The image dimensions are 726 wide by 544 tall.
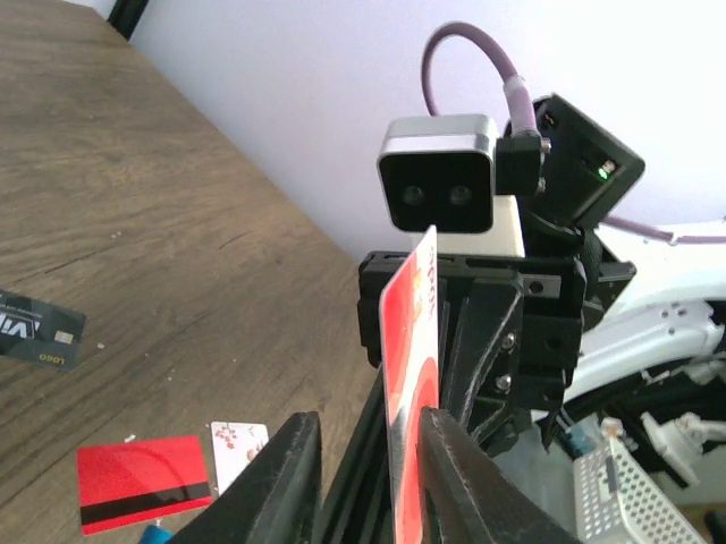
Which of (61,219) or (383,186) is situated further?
(61,219)

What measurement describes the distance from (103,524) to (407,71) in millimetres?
652

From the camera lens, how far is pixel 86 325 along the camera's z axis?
1.136ft

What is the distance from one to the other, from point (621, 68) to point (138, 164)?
0.64m

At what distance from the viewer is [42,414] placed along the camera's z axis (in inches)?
11.24

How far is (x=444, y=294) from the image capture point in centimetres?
18.7

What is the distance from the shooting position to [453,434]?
7.7 centimetres

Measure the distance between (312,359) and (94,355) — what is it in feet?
0.75

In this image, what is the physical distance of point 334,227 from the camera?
30.99 inches

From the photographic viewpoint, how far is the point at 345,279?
27.05 inches

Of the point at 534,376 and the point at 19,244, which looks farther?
the point at 19,244

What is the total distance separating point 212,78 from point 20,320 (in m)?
0.58

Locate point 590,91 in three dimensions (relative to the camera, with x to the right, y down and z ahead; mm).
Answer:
(313, -259, 618)

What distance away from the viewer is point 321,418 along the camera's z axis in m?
0.46

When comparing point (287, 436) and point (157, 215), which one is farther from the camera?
point (157, 215)

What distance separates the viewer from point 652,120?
61.0 centimetres

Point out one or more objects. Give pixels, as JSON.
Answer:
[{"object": "card", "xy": [408, 329]}]

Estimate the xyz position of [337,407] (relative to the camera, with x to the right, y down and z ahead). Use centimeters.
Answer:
(-3.3, 14.3, 48.3)
